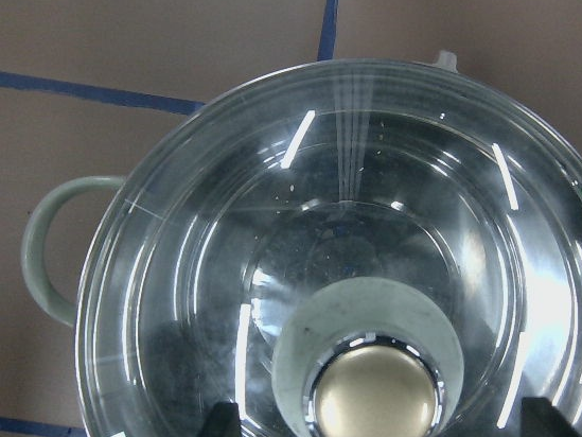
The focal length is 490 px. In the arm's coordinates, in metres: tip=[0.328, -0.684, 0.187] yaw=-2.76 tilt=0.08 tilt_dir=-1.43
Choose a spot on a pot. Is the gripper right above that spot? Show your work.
Pot: at (345, 292)
Spot straight below the gripper: (378, 415)
Error right in the image ≈ -0.009 m
Error up in the image ≈ 0.038 m
Image right, in the arm's axes = (cos(yaw), sin(yaw)) = (cos(-2.76), sin(-2.76)) = (-0.928, -0.372)
Image up, in the arm's axes = (-sin(yaw), cos(yaw)) = (0.372, -0.928)
Move = error right × image right + error up × image up = -0.009 × (-0.928, -0.372) + 0.038 × (0.372, -0.928) = (0.022, -0.032) m
Goal = tip + move = (0.328, -0.684) + (0.022, -0.032) = (0.350, -0.716) m
Distance to move = √(0.022² + (-0.032)²) = 0.039 m
Lined up (within 0.02 m)? 0.039 ≥ 0.02, so no
